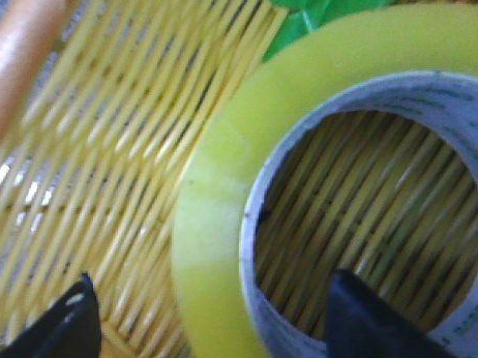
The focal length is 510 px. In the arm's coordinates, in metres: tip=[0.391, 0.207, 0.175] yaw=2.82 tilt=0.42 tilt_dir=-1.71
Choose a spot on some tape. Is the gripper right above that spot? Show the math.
Tape: at (449, 68)
Spot straight below the gripper: (209, 315)
Error right in the image ≈ 0.056 m
Error up in the image ≈ 0.054 m
Image right, in the arm's axes = (cos(yaw), sin(yaw)) = (cos(2.82), sin(2.82)) = (-0.949, 0.316)
Image up, in the arm's axes = (-sin(yaw), cos(yaw)) = (-0.316, -0.949)
Move = error right * image right + error up * image up = 0.056 * (-0.949, 0.316) + 0.054 * (-0.316, -0.949) = (-0.070, -0.034) m
New position = tip + move = (0.391, 0.207) + (-0.070, -0.034) = (0.321, 0.173) m
Distance to move = sqrt((-0.070)^2 + (-0.034)^2) = 0.078 m
Lined up (within 0.02 m)? 0.078 >= 0.02, so no
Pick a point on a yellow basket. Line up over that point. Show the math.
Yellow basket: at (72, 198)
Spot straight below the gripper: (209, 315)
Error right in the image ≈ -0.041 m
Error up in the image ≈ 0.028 m
Image right, in the arm's axes = (cos(yaw), sin(yaw)) = (cos(2.82), sin(2.82)) = (-0.949, 0.316)
Image up, in the arm's axes = (-sin(yaw), cos(yaw)) = (-0.316, -0.949)
Move = error right * image right + error up * image up = -0.041 * (-0.949, 0.316) + 0.028 * (-0.316, -0.949) = (0.030, -0.040) m
New position = tip + move = (0.391, 0.207) + (0.030, -0.040) = (0.421, 0.167) m
Distance to move = sqrt(0.030^2 + (-0.040)^2) = 0.050 m
Lined up already (within 0.02 m)? 0.050 >= 0.02, so no
